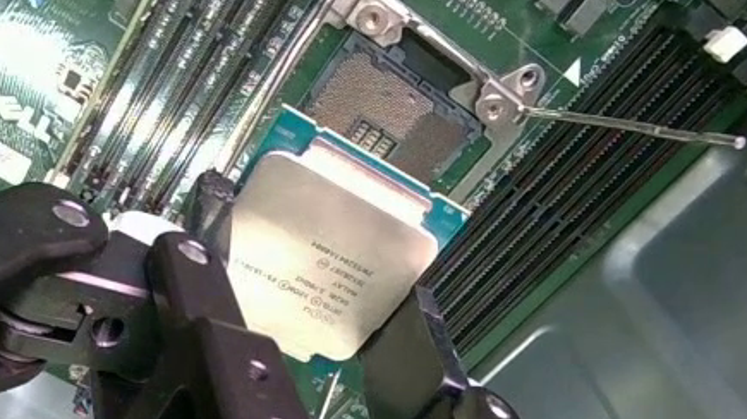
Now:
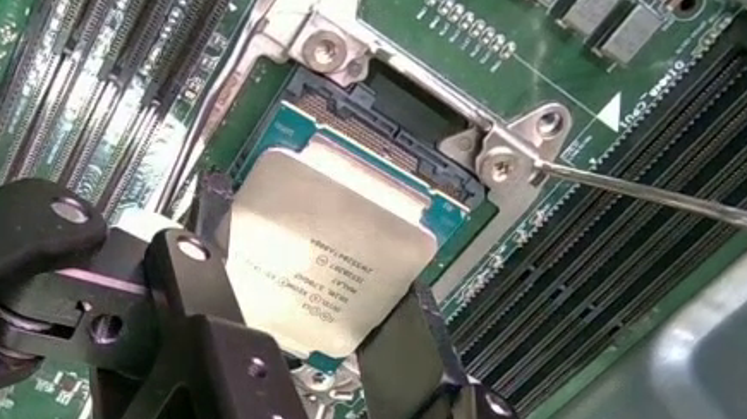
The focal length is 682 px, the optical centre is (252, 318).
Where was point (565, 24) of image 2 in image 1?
[541, 6]
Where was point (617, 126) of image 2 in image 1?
[578, 82]
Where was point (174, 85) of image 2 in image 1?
[261, 42]
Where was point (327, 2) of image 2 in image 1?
out of view
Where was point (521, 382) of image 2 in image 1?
[507, 282]
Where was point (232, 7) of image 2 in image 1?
out of view
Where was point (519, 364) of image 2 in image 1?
[505, 269]
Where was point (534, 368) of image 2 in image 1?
[516, 272]
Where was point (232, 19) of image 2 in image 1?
out of view
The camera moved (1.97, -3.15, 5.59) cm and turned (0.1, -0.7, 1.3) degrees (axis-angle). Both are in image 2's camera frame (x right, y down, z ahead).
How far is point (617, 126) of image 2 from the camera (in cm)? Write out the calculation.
Same point in image 1: (578, 82)
Lens distortion: small
With the camera's turn undone = (578, 82) rotated by (-0.1, 0.7, -1.3) degrees = (583, 74)
Disparity in y = 74 - 126 = -52 px
Pixels from centre = 74 - 318 = -244 px
Depth = (focal length × move down - pixels from centre × move ahead) / disparity = (682 × (-3.15) - (-244) × 5.59) / (-52) = (-2148.3 - (-1363.96)) / (-52) = -784.34 / (-52) = 15.1 cm
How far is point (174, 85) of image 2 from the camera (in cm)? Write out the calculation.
Same point in image 1: (261, 42)
Lens distortion: small
With the camera's turn undone = (261, 42) rotated by (-0.1, 0.7, -1.3) degrees = (263, 43)
Disparity in x = 263 - 174 = 89 px
Pixels from centre = 263 - 252 = 11 px
Depth = (focal length × move right - pixels from centre × move ahead) / disparity = (682 × 1.97 - 11 × 5.59) / 89 = (1343.54 - 61.49) / 89 = 1282.05 / 89 = 14.4 cm
